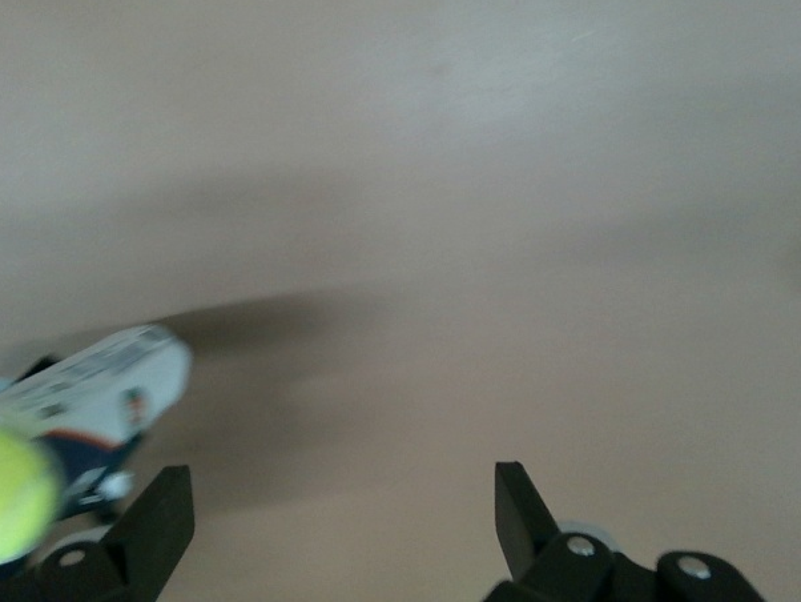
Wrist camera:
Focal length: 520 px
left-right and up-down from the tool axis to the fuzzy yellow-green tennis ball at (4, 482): Left: 16.6 centimetres, then down: 4.3 centimetres.
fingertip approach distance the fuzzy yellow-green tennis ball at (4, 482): 7.5 centimetres.
